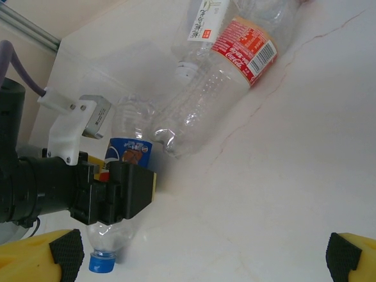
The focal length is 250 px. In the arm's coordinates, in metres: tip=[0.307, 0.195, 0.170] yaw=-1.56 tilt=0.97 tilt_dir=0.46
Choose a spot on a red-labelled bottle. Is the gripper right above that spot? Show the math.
Red-labelled bottle: pixel (221, 84)
Going straight down, the gripper lands at: (300, 248)
Offset right in the image ≈ -0.047 m
Offset up in the image ≈ 0.158 m
Image right, in the arm's axes = (cos(yaw), sin(yaw)) = (cos(-1.56), sin(-1.56)) = (0.011, -1.000)
Image up, in the arm's axes = (-sin(yaw), cos(yaw)) = (1.000, 0.011)
Move = offset right * image right + offset up * image up = -0.047 * (0.011, -1.000) + 0.158 * (1.000, 0.011) = (0.157, 0.049) m
Goal = tip + move = (0.307, 0.195) + (0.157, 0.049) = (0.464, 0.244) m
Length of the move = sqrt(0.157^2 + 0.049^2) = 0.164 m
Lined up (within 0.02 m)? 0.164 >= 0.02, so no
